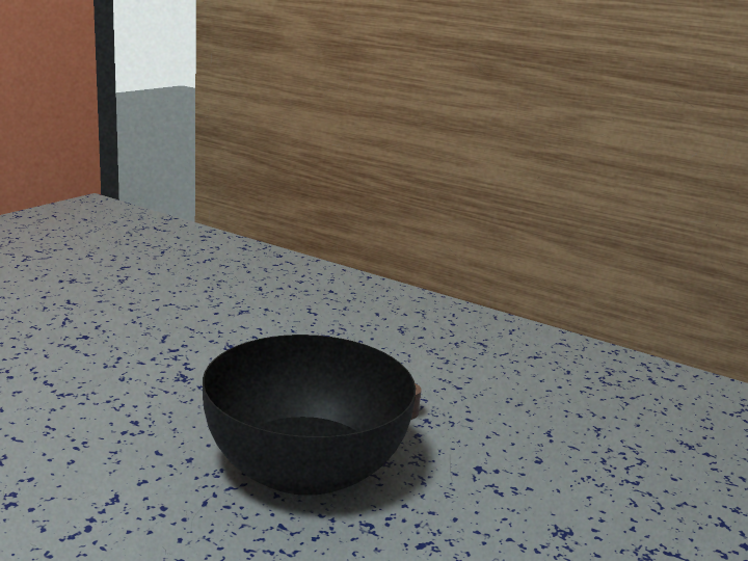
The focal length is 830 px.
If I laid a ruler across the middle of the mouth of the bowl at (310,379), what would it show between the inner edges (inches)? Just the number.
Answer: 6.1
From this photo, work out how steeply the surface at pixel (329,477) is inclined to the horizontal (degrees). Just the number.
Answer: 67
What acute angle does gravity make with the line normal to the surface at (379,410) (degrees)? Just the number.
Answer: 60
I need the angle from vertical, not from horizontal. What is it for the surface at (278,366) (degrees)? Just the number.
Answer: 14
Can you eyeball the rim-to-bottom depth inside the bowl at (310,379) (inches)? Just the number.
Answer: 2.5
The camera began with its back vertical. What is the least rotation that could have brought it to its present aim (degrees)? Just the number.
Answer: 21
